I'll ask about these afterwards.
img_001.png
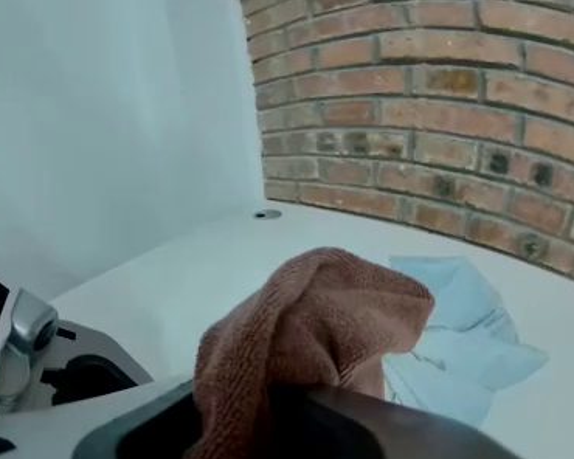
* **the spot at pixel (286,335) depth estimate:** 0.083m
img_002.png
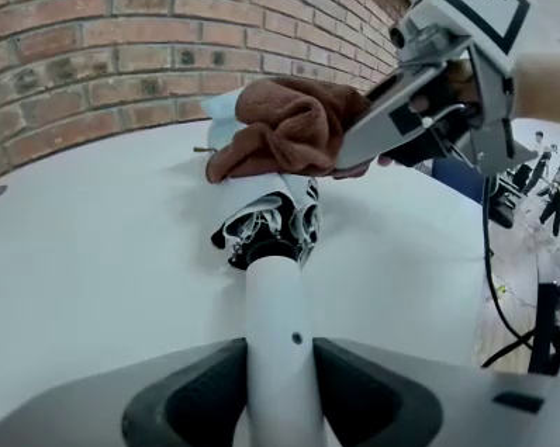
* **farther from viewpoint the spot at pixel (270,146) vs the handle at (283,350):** The spot at pixel (270,146)
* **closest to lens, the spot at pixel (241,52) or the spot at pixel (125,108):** The spot at pixel (125,108)
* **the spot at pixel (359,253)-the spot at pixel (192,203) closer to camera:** The spot at pixel (359,253)
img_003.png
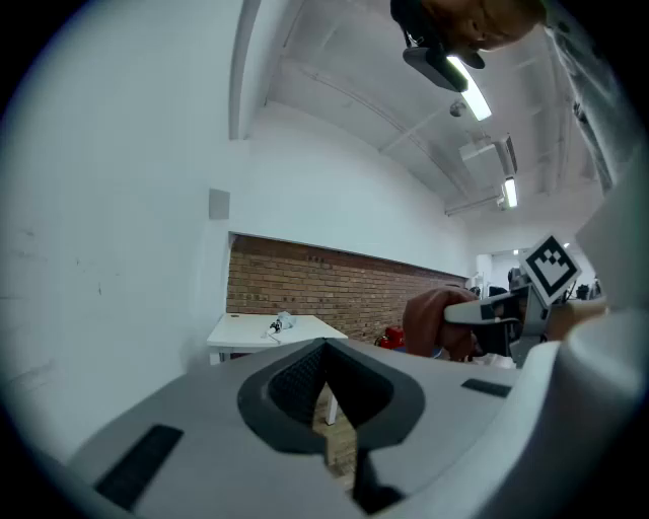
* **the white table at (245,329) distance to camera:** 0.829m
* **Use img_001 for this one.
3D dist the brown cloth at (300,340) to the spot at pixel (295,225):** 0.418m
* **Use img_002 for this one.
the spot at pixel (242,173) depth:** 0.141m
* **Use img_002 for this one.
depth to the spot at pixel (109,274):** 0.132m
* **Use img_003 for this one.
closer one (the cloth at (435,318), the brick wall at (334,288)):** The cloth
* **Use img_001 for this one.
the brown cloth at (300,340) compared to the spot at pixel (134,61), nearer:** The brown cloth at (300,340)
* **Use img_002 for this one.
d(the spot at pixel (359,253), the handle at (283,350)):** 0.126m
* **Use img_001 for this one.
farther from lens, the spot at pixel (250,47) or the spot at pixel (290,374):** The spot at pixel (250,47)
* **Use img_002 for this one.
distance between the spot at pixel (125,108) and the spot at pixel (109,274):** 0.412m
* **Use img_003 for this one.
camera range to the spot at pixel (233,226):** 1.138m
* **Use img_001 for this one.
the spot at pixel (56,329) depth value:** 0.091m
